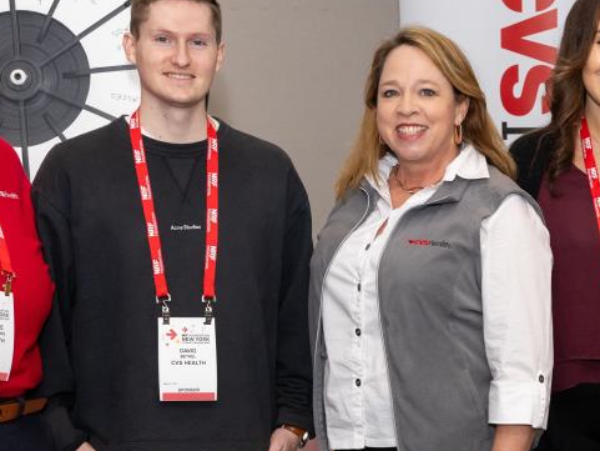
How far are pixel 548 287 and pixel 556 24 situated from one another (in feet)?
4.29

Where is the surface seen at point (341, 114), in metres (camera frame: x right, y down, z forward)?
(0.17, -0.46, 4.20)

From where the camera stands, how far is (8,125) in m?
3.32

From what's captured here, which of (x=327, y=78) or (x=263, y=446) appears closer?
(x=263, y=446)

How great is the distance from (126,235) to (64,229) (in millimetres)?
135

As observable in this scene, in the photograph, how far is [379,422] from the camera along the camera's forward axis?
1965 mm

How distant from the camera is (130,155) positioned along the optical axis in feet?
7.01

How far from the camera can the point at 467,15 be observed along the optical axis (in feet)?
10.1

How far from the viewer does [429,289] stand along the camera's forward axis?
6.34 ft

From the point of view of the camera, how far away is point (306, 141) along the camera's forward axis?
4.18m

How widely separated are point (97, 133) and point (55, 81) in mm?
1238

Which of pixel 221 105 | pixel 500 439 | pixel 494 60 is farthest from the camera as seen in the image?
pixel 221 105

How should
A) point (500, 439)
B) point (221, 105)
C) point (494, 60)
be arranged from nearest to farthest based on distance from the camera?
point (500, 439)
point (494, 60)
point (221, 105)

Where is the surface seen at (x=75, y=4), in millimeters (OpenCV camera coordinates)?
(-745, -732, 3337)

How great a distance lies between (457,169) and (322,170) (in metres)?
2.16

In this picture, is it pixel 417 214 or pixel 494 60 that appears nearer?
pixel 417 214

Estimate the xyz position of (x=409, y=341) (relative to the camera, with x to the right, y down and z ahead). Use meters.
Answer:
(0.21, 0.23, 1.94)

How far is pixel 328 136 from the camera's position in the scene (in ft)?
13.8

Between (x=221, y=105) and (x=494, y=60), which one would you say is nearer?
(x=494, y=60)

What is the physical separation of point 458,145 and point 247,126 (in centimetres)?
203

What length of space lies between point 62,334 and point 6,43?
1539 millimetres

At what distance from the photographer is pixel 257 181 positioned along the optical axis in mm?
2195

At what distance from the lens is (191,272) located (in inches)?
81.3
